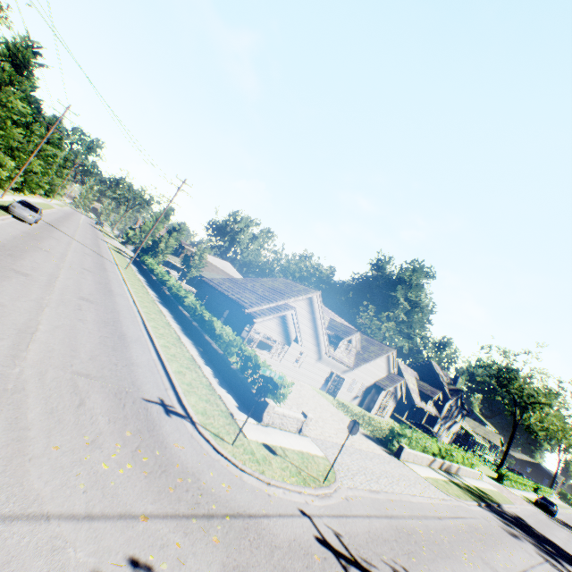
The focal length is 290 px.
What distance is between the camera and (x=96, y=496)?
15.6 feet

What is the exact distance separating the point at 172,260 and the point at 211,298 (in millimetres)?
34989

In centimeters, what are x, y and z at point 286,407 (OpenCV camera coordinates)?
(3, 681, 1609)

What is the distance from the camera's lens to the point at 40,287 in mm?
12305

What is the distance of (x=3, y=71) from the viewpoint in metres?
20.5

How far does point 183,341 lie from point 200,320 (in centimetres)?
451

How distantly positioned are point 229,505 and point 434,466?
2358 centimetres

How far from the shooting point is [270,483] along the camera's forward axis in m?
7.94

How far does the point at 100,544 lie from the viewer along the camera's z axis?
4.11 m

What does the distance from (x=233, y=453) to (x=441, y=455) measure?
24973mm

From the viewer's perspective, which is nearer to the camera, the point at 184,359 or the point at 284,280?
the point at 184,359

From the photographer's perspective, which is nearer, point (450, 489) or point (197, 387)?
point (197, 387)

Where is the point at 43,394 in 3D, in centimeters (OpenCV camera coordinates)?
(-536, 240, 631)

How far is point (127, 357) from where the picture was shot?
10.6 metres

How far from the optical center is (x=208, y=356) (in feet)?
53.7

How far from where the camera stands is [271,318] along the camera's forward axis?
21719 millimetres

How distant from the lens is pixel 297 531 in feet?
22.1

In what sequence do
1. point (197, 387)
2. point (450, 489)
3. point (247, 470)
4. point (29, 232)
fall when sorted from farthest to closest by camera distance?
point (29, 232) > point (450, 489) > point (197, 387) > point (247, 470)

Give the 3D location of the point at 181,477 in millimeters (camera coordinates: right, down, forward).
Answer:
(-2284, 4205, 6273)

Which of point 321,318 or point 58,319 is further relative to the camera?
point 321,318

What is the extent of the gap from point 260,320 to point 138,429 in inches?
540

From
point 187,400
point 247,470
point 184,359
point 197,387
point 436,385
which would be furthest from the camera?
point 436,385

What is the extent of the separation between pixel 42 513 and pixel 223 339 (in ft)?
44.1
